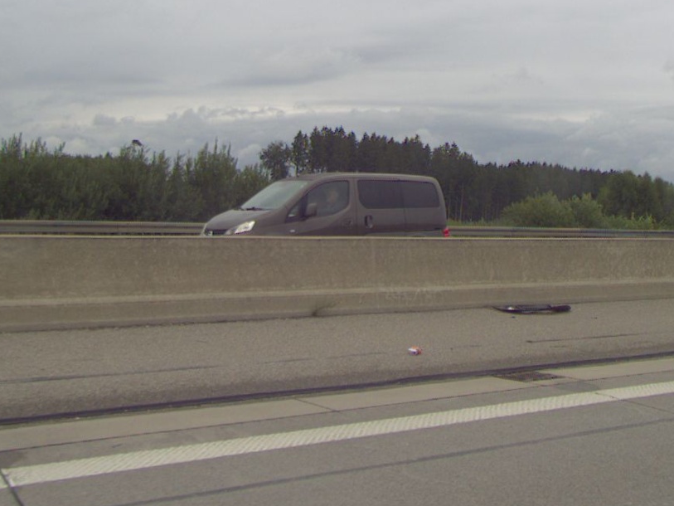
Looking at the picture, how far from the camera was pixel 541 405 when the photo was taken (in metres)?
6.46

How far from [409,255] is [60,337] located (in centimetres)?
456

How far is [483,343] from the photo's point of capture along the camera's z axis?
29.0 ft

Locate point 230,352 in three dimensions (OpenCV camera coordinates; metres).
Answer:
(-1.01, 0.89, 7.67)

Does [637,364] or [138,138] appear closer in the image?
[637,364]

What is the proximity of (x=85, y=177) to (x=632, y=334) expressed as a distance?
1632 inches

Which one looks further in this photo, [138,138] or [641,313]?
[138,138]

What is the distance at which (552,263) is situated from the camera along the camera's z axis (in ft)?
39.0

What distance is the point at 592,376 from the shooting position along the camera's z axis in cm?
774

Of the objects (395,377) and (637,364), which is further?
(637,364)

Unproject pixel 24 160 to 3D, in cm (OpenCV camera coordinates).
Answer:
(-1829, -521, 4691)

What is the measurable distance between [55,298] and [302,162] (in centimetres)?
5007

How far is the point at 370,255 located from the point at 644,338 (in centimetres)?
338

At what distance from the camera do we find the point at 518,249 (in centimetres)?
1152

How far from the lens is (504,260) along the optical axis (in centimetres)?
1136

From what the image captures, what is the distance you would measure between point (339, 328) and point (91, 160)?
135 ft

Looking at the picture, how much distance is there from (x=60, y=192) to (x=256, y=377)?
4120 centimetres

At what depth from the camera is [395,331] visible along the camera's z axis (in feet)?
29.4

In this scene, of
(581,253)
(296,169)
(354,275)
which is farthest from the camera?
(296,169)

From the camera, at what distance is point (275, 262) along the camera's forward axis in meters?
9.37

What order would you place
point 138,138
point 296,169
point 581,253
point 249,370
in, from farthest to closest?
point 296,169 > point 138,138 > point 581,253 > point 249,370

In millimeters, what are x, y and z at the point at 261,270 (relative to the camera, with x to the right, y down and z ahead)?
(-860, 191, 9274)

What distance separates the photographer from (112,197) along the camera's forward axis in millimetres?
48164
